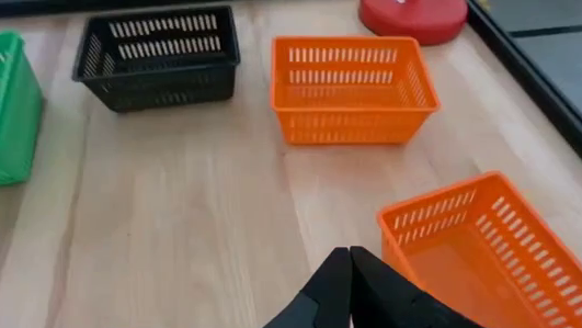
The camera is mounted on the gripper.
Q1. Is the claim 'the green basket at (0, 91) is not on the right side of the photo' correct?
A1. yes

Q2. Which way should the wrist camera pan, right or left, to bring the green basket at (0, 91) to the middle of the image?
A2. left

